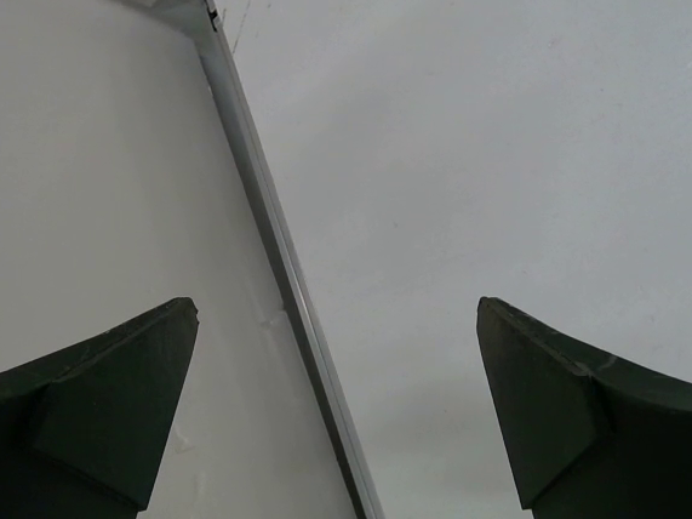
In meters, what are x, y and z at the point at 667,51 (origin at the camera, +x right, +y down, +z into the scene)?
(0.167, -0.108, 0.241)

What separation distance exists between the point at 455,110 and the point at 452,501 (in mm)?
271

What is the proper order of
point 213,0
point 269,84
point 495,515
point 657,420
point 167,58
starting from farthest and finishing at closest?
point 167,58 > point 213,0 > point 269,84 > point 495,515 > point 657,420

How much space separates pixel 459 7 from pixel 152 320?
288 millimetres

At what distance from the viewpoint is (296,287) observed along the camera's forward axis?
45.4cm

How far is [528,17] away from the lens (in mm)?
282

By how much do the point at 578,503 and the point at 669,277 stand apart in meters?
0.21

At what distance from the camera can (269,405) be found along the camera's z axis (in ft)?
1.44

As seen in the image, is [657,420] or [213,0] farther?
[213,0]

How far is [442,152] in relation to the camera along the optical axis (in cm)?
32.3

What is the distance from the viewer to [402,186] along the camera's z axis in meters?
0.34

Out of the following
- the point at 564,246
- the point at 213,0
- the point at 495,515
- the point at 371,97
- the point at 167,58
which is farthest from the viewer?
the point at 167,58

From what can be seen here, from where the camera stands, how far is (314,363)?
48.0cm

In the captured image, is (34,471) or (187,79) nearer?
(34,471)

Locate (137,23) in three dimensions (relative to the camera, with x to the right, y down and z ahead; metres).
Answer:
(-0.226, -0.256, 0.511)

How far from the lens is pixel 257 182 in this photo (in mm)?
478

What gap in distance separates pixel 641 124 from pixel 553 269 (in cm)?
9.2

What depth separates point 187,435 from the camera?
369mm

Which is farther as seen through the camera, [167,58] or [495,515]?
[167,58]

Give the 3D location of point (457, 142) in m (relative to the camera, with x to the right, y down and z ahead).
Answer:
(0.075, -0.078, 0.315)

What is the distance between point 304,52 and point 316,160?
91mm

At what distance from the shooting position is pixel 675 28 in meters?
0.24

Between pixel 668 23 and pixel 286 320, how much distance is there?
392 millimetres
